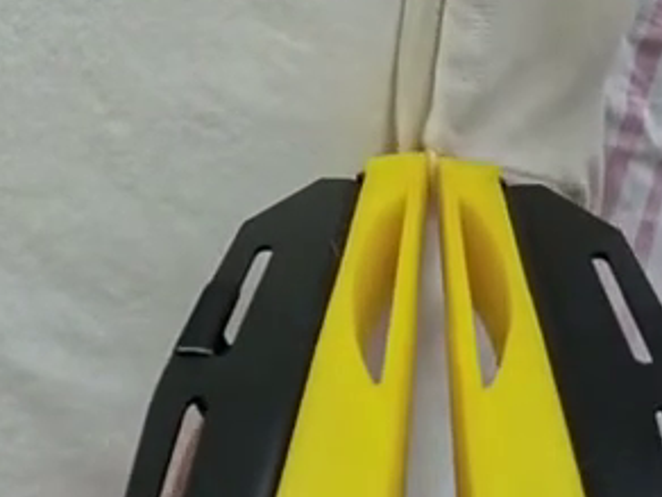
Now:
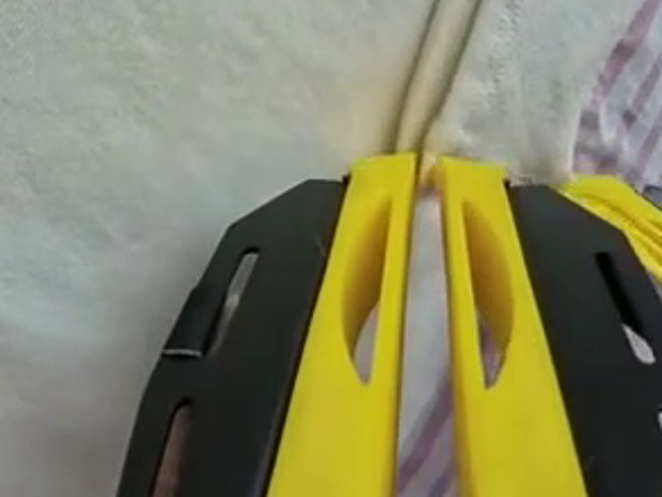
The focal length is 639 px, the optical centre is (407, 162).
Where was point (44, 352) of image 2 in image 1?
[73, 400]
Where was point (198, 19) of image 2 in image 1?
[154, 98]
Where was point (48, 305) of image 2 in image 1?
[69, 357]
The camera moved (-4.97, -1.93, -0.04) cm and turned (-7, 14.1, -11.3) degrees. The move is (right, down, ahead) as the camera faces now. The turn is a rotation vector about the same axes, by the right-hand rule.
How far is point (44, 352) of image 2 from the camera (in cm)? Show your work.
In image 1: (73, 400)
Lens distortion: too large to triangulate
Depth: about 12.9 cm
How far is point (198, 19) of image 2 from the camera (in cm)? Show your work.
In image 1: (154, 98)
Lens distortion: too large to triangulate
Depth: about 13.5 cm
